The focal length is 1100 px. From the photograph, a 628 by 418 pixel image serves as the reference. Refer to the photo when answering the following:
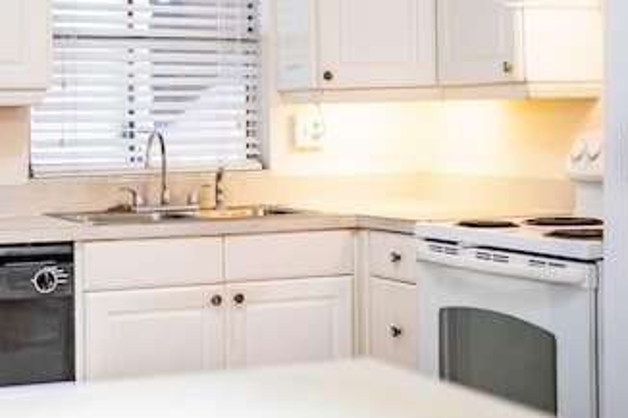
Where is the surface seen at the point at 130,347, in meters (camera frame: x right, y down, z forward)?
(-0.57, 0.43, 3.39)

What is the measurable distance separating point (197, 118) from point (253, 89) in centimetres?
27

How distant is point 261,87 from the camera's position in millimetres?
4250

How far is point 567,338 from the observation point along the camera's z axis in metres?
2.85

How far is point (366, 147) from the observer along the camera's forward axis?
174 inches

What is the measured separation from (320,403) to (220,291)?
2452 millimetres

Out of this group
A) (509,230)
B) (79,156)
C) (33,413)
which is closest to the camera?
(33,413)

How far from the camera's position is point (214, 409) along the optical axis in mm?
1041

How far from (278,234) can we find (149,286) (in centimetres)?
46

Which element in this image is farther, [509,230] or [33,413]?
[509,230]

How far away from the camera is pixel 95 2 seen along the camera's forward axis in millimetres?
3922

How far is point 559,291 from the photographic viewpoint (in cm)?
286

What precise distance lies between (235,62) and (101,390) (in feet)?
10.4

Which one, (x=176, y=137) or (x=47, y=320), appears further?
(x=176, y=137)

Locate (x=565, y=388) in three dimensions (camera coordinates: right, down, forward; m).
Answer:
(0.63, 0.45, 2.86)

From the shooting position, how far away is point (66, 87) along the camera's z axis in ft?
12.8

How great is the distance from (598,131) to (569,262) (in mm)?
681

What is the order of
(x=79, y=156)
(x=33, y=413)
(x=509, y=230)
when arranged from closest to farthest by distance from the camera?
1. (x=33, y=413)
2. (x=509, y=230)
3. (x=79, y=156)

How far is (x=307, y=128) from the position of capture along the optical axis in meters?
4.29

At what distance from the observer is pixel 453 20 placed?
12.4ft

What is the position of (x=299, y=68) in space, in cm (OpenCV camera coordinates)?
(-5, -51, 399)

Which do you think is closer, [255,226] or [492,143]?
[255,226]

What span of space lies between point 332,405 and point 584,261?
1.83 metres
